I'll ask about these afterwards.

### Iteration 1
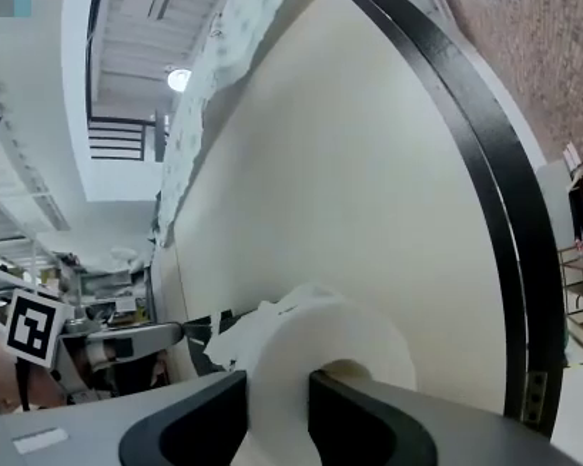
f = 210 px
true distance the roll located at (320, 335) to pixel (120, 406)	89 millimeters
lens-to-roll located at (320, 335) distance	97 millimeters

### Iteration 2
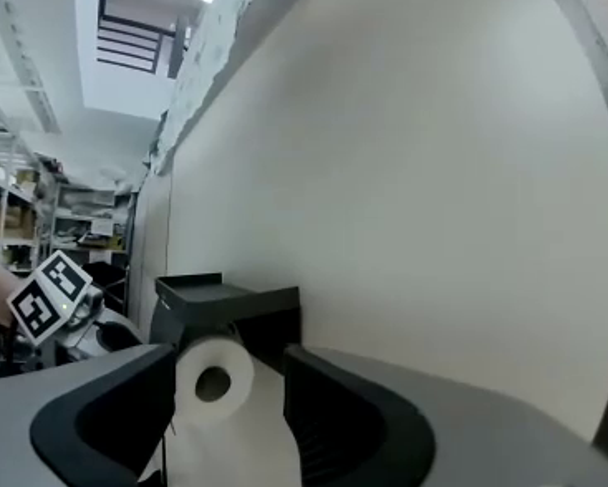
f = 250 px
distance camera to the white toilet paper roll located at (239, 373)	226 millimeters
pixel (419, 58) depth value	151 millimeters

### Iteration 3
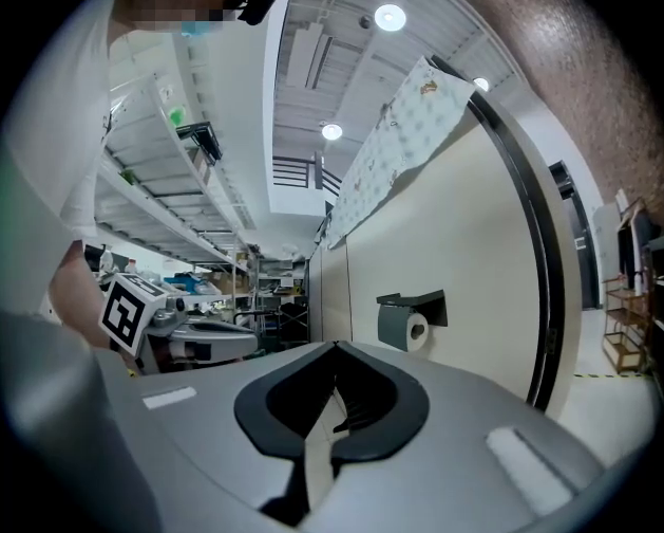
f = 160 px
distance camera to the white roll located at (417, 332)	355 millimeters
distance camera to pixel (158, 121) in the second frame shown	2214 millimeters
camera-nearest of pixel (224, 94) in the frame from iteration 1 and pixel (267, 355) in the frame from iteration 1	pixel (267, 355) in the frame from iteration 1
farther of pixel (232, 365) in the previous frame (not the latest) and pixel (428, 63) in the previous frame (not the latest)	pixel (232, 365) in the previous frame (not the latest)
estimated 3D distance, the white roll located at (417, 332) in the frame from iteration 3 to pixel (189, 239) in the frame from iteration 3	1372 millimeters
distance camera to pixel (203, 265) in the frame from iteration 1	533 millimeters
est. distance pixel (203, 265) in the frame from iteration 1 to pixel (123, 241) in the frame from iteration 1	3414 millimeters
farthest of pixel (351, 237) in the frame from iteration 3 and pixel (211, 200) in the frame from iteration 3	pixel (211, 200) in the frame from iteration 3
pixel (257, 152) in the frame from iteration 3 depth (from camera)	1481 millimeters
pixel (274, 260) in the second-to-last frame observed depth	273 millimeters
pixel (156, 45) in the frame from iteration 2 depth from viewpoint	2350 millimeters
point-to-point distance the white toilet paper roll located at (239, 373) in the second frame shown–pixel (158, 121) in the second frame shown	2880 millimeters
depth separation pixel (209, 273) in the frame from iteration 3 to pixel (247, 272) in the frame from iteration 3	1023 millimeters
